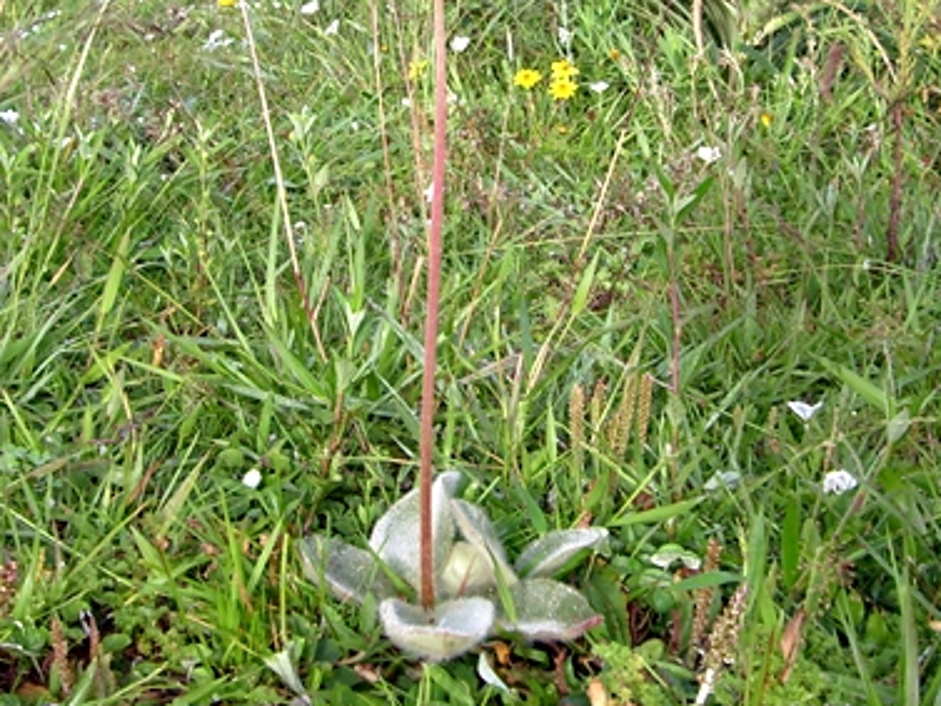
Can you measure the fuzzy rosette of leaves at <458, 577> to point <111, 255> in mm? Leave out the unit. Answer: 447
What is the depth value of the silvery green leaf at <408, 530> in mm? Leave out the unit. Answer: 906
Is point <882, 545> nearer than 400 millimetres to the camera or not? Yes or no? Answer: No.
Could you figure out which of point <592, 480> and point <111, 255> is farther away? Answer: point <111, 255>
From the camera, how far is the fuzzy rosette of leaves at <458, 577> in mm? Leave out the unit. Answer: 892
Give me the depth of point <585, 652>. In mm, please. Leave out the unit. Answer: 885
